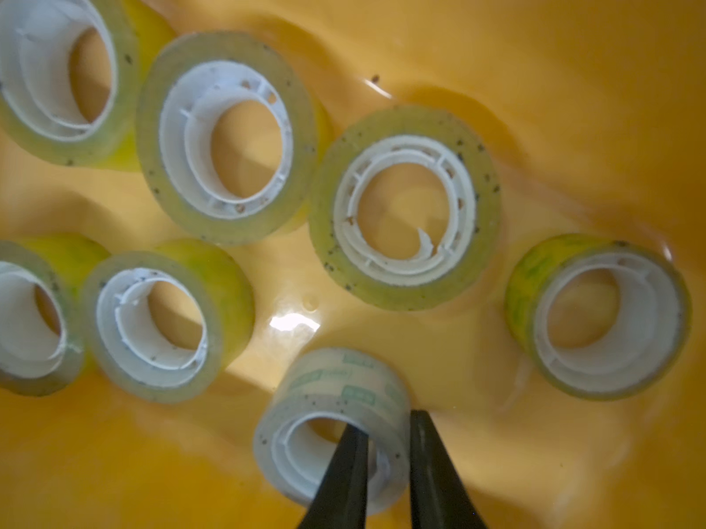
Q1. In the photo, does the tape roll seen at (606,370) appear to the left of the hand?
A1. no

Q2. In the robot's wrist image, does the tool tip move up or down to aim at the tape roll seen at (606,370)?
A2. up

